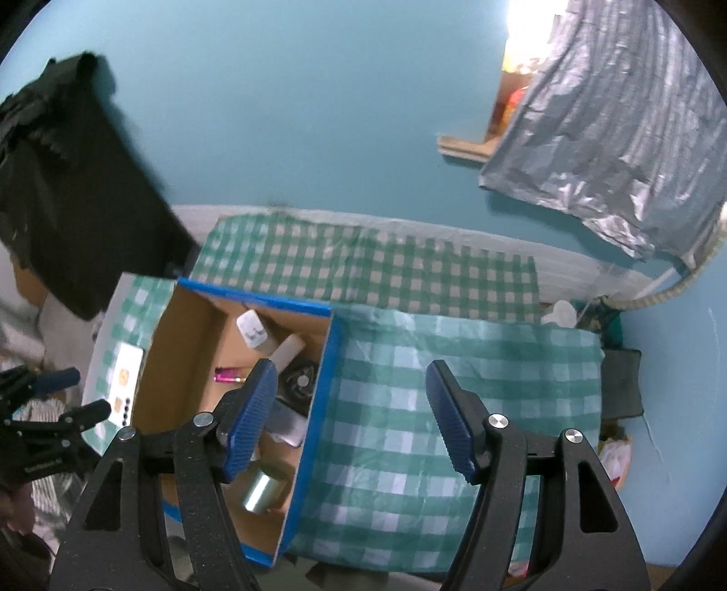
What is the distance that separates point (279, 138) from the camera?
63.6 centimetres

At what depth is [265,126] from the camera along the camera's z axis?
0.60 meters

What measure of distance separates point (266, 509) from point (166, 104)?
3.090 ft

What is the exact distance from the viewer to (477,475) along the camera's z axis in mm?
62

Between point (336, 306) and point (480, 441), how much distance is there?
0.36 metres

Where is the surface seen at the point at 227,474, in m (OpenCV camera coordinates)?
(-0.035, 0.051, 0.062)

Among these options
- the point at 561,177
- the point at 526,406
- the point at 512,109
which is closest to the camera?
the point at 526,406

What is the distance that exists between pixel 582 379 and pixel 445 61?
2.039 ft

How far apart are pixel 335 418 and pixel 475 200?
0.66 metres

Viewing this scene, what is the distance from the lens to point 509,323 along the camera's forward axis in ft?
1.28

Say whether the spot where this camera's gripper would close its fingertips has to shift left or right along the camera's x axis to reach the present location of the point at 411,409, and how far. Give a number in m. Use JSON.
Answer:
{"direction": "right", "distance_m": 0.080}

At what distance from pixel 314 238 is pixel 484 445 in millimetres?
871

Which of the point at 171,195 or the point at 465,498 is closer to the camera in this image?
the point at 465,498

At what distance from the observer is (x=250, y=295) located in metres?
0.32

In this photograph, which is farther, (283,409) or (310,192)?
(310,192)

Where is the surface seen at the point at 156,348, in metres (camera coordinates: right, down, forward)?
(-0.260, 0.073, 0.301)

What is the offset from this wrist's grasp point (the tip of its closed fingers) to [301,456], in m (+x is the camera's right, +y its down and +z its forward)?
(-0.050, 0.122, 0.109)

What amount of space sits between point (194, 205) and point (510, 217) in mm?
1129

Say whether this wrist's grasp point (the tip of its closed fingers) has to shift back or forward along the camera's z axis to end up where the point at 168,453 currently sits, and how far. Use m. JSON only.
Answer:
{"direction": "back", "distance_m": 0.068}

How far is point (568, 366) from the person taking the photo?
34.9 centimetres

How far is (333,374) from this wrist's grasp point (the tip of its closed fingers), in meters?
0.26

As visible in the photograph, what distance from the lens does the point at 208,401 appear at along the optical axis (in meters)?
0.37

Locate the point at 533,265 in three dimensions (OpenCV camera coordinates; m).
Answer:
(0.600, -0.095, 0.788)

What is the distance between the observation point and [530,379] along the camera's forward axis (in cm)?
35.0

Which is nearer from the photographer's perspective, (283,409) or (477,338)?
(283,409)

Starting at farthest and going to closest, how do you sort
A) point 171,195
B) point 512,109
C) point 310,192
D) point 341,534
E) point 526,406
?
point 171,195
point 310,192
point 512,109
point 526,406
point 341,534

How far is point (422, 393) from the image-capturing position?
1.187 ft
